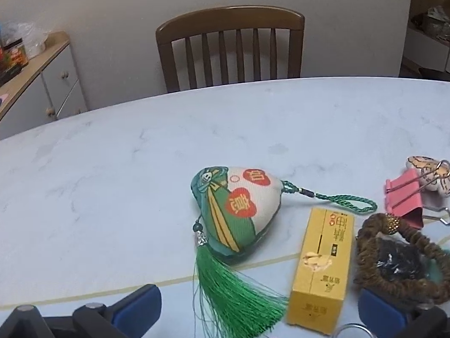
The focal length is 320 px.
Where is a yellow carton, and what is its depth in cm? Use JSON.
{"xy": [319, 285], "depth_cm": 17.4}
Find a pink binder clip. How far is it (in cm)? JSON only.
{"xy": [404, 203], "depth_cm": 24.1}
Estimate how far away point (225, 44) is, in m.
0.900
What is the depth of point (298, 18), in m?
0.814
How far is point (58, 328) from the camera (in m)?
0.079
